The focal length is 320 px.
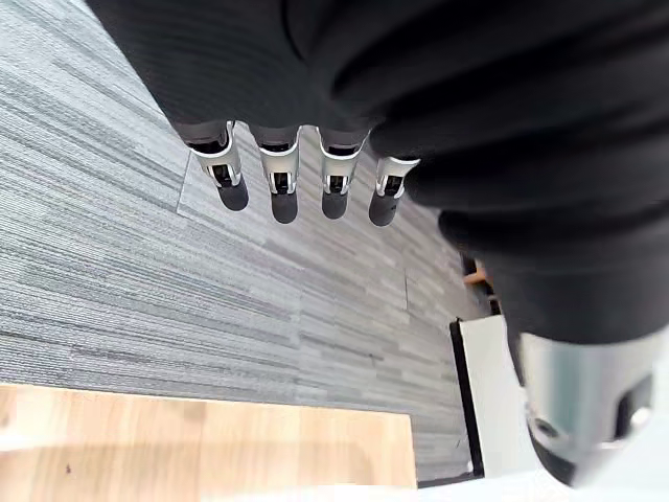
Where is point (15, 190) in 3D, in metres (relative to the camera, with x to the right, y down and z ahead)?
(-0.528, -0.111, 0.502)

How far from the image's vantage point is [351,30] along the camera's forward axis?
0.118 feet

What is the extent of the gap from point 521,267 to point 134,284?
0.681m

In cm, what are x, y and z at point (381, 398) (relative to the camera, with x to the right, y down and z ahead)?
(11.8, 43.7, 99.5)

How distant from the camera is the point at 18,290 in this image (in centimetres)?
47.1

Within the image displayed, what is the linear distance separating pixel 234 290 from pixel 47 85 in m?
0.518

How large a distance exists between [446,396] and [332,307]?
701 millimetres

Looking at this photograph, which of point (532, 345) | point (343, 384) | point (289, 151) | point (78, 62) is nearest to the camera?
point (532, 345)

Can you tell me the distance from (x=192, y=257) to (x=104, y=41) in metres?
0.503

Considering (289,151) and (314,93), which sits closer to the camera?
(314,93)

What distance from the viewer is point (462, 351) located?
1452 millimetres

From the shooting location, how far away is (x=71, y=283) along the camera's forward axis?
523 millimetres

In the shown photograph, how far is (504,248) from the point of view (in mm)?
66

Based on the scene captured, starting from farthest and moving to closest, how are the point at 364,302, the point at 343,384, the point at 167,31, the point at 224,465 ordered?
the point at 364,302
the point at 343,384
the point at 224,465
the point at 167,31

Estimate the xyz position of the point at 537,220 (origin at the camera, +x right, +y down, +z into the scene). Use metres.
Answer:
(0.038, -0.008, 0.061)

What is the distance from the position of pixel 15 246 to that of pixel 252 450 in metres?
0.554

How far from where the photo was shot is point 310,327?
0.876 m

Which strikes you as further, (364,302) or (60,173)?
(364,302)

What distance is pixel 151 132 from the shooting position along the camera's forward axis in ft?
2.307

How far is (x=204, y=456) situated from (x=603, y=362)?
0.190m

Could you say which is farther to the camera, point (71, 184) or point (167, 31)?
point (71, 184)

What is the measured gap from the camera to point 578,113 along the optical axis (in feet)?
0.150

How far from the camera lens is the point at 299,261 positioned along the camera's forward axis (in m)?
0.911
